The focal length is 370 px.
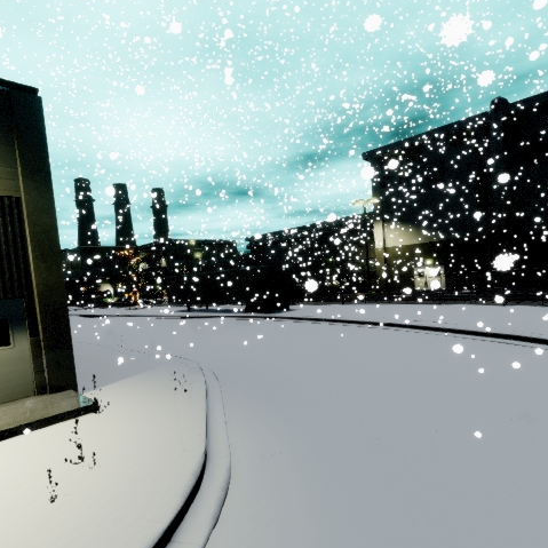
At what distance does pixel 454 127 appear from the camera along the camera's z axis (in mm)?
37064

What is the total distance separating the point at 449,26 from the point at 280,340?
15.1 m

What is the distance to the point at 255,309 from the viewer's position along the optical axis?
93.1ft

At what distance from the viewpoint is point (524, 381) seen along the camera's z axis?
8.93 meters

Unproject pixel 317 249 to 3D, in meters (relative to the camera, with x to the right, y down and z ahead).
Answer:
(5.74, -2.97, 50.99)

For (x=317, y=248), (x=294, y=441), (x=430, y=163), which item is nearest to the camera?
(x=294, y=441)

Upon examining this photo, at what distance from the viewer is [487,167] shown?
36263 mm

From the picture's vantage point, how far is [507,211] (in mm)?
35275

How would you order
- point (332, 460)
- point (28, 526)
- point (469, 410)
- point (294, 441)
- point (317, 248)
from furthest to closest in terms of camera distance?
point (317, 248)
point (469, 410)
point (294, 441)
point (332, 460)
point (28, 526)

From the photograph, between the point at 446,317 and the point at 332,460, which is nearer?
the point at 332,460

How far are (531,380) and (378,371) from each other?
11.5 feet

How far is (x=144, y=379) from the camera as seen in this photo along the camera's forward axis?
34.0ft

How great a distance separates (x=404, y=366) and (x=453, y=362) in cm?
147

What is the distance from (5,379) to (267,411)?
6425mm

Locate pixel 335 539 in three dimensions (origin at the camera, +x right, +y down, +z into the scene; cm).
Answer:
(68, 296, 387)

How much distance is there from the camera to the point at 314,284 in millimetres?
3243

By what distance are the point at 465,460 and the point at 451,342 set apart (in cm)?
914

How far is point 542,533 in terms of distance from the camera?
3.87 metres

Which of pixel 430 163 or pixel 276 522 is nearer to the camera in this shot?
pixel 276 522

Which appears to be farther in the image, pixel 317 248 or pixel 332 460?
pixel 317 248

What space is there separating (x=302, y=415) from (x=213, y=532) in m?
3.73

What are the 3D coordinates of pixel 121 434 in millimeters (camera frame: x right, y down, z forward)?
(-2866, 3027, 6429)

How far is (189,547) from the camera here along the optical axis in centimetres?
371
